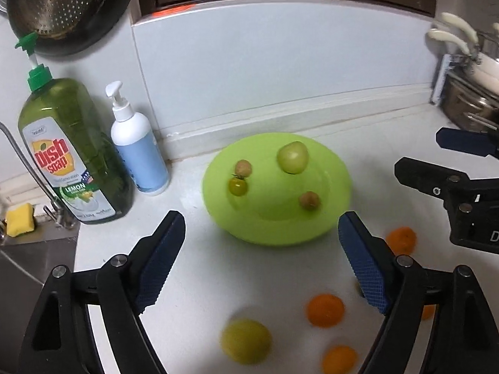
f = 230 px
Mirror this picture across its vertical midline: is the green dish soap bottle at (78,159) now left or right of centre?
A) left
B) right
B
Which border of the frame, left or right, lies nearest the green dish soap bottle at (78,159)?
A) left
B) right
A
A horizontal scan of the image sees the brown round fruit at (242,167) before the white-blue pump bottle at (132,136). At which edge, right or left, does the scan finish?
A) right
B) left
B
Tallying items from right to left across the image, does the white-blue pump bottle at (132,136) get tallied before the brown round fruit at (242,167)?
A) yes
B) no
B
